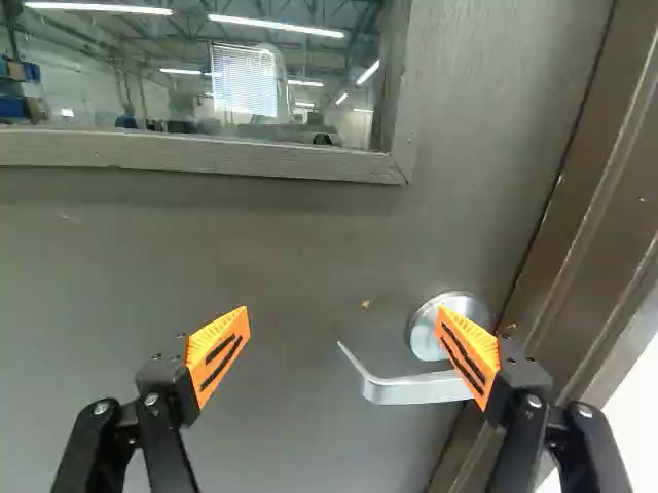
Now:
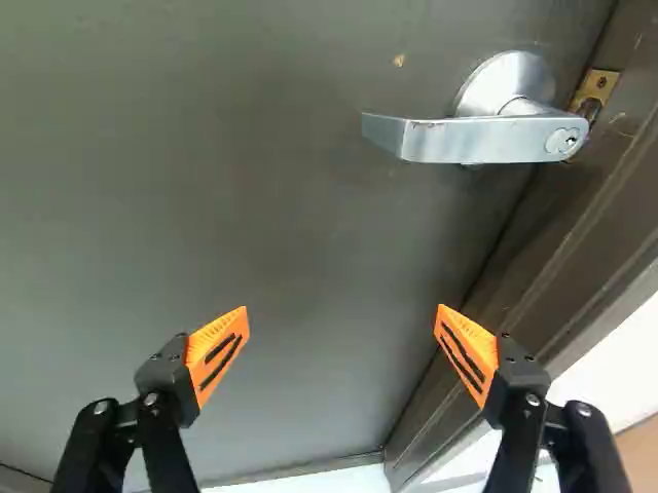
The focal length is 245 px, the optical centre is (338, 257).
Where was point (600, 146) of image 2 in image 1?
hidden
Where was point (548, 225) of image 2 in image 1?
hidden
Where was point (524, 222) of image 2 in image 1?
hidden
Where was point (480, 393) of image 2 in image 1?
on the gripper
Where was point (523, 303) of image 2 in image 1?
[479, 445]
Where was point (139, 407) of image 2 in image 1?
on the gripper
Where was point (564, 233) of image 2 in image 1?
hidden
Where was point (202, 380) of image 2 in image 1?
on the gripper
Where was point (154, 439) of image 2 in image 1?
on the gripper
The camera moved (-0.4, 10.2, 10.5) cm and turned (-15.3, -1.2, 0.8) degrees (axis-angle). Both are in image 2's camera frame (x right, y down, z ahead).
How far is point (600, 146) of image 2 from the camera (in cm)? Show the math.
In image 1: hidden, so can't triangulate
Depth by eye ≈ 17.9 cm
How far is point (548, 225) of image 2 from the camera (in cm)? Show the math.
In image 1: hidden, so can't triangulate
Depth by eye ≈ 22.6 cm
